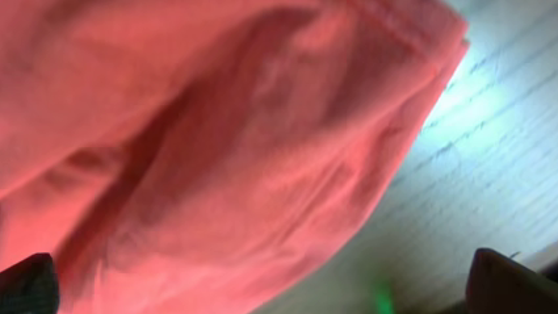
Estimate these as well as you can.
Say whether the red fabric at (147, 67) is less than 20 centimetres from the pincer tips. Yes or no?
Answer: yes
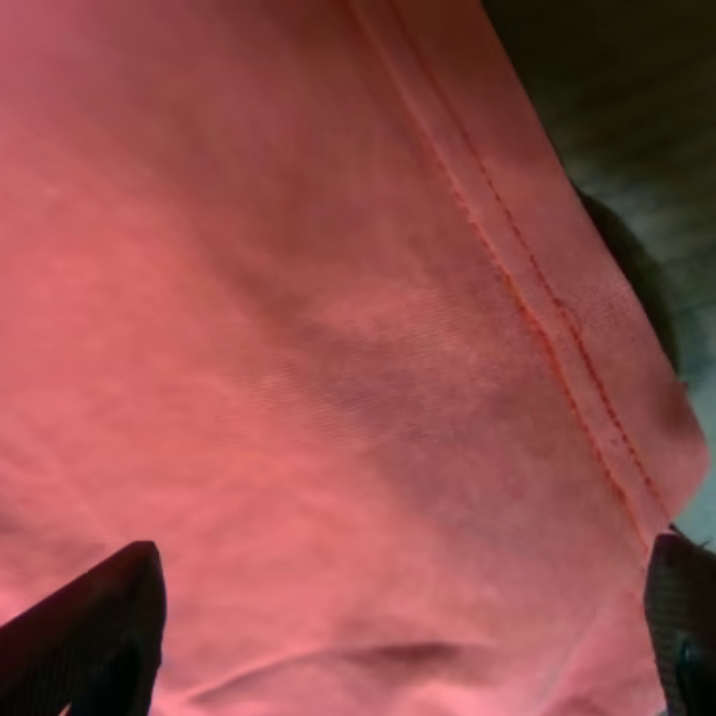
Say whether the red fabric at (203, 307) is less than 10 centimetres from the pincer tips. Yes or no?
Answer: yes
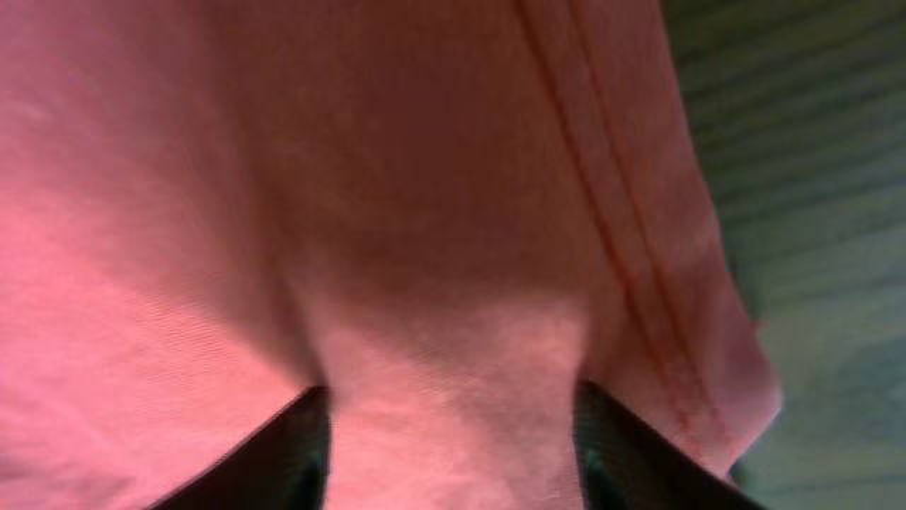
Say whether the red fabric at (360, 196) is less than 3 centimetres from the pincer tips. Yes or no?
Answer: no
